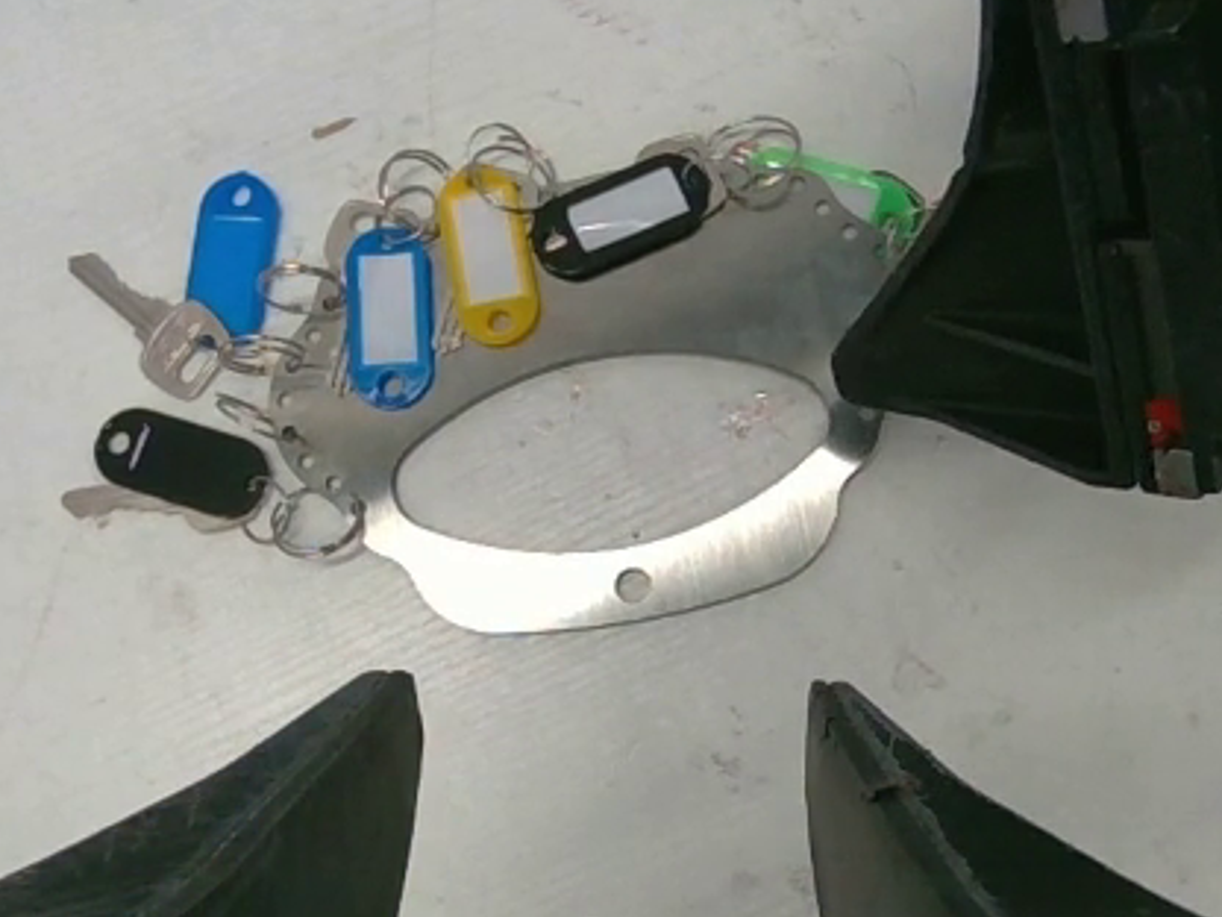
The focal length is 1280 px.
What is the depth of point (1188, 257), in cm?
18.8
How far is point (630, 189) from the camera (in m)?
0.34
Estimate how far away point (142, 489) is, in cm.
33.6
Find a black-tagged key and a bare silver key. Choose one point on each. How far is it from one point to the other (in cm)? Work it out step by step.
Black-tagged key: pixel (635, 210), depth: about 33.9 cm
Bare silver key: pixel (186, 342), depth: about 34.2 cm
Difference across the image: about 12.6 cm
Depth difference = 34.2 - 33.9 = 0.3 cm
Total distance = sqrt(difference across the image^2 + depth difference^2) = sqrt(12.6^2 + 0.3^2) = 12.6 cm
